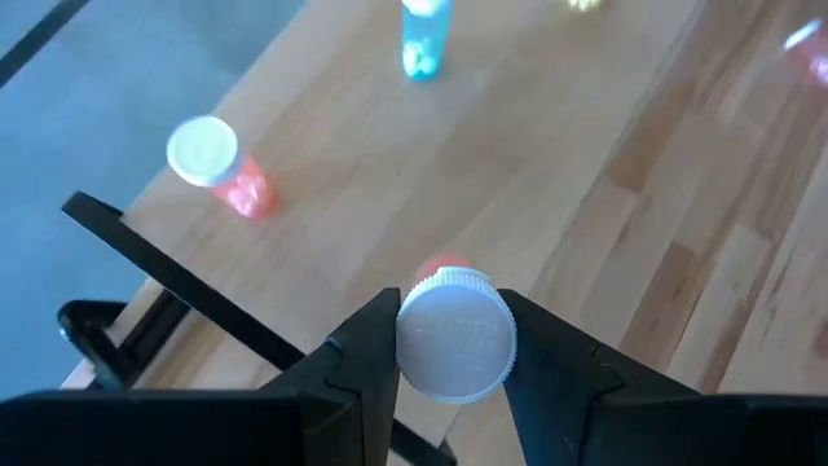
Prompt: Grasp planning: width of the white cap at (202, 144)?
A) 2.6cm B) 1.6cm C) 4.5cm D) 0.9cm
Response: A) 2.6cm

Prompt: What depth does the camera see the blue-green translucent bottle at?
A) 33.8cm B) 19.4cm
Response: B) 19.4cm

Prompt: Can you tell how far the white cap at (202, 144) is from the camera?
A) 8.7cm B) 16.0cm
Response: B) 16.0cm

